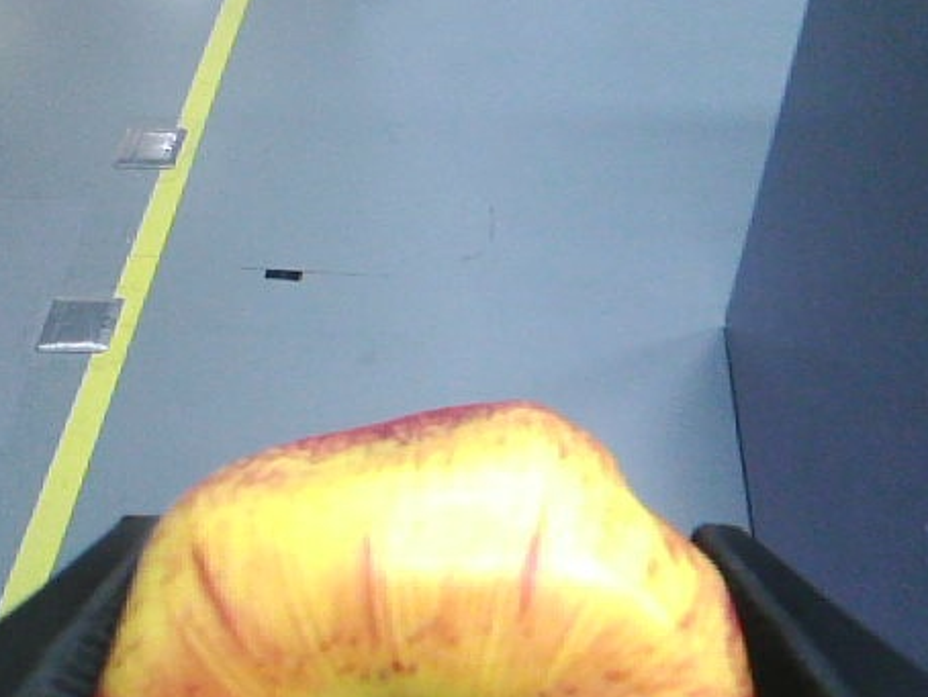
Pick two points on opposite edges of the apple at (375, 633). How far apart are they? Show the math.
Actual span ~ 6.2 cm
Endpoints: (117, 633), (738, 633)
Span in pixels = 738 - 117 = 621 px
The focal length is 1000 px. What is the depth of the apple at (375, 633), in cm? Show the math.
Distance from the camera = focal length * actual span / span in pixels = 1000 * 6.2 / 621 = 10.0 cm
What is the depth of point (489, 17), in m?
2.152
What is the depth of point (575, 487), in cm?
10.0
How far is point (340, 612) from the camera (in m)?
0.093
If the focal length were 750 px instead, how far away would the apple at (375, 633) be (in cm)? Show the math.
Distance from the camera = focal length * actual span / span in pixels = 750 * 6.2 / 621 = 7.5 cm
